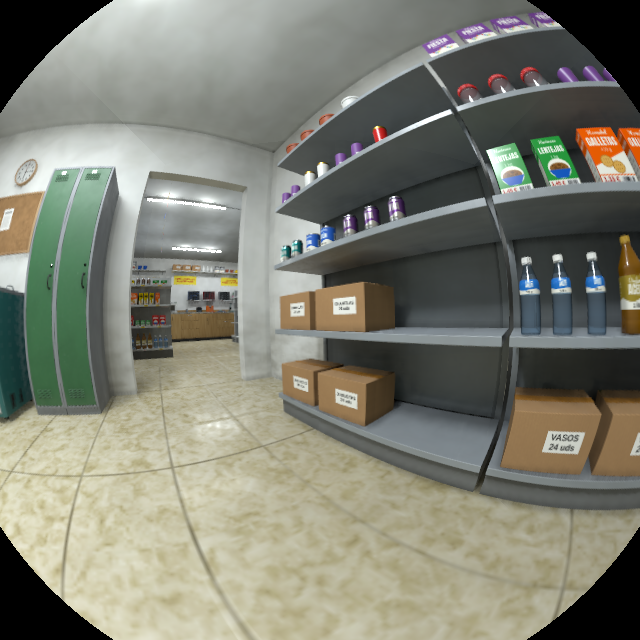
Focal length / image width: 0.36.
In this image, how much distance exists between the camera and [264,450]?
0.933m

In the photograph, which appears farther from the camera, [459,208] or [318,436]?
[318,436]

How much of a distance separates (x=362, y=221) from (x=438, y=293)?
2.218 ft

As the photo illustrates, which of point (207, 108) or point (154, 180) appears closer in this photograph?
point (207, 108)

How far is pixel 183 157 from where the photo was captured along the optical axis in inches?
64.81

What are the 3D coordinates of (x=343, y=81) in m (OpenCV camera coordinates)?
(0.209, -2.126, 1.242)

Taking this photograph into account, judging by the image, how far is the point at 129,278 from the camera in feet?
4.766

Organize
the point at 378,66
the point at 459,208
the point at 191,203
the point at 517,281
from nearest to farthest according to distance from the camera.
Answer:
1. the point at 459,208
2. the point at 517,281
3. the point at 378,66
4. the point at 191,203

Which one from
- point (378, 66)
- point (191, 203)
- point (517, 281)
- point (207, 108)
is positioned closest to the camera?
point (517, 281)

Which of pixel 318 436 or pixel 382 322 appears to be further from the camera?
pixel 318 436

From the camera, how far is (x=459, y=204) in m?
0.543

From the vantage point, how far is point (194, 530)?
396 millimetres

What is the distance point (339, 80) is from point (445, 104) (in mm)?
1231

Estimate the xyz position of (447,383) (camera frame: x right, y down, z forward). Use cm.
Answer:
(61.9, 30.8, 96.8)

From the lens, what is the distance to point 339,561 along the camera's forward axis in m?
0.345

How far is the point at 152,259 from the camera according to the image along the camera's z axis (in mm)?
5906

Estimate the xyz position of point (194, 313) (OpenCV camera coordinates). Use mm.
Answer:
(-3910, -203, 6421)

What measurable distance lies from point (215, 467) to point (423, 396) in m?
1.049

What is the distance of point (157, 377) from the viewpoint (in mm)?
2066

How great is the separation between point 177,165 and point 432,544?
304.3 cm

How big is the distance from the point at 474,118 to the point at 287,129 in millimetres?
2212

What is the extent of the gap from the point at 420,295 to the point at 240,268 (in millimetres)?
1778

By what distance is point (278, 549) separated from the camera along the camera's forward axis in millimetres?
385
